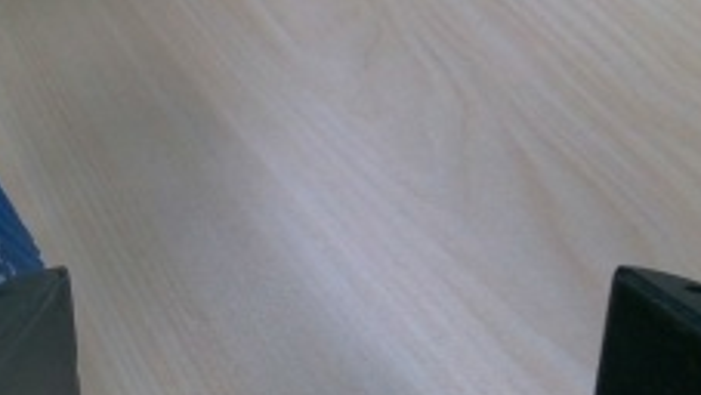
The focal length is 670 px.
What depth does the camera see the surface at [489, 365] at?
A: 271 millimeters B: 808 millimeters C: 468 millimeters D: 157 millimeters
D
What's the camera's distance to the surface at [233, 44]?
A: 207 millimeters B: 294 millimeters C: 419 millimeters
A
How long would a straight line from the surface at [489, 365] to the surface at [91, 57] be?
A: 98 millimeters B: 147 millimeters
B
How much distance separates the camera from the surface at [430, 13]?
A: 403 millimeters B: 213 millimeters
B
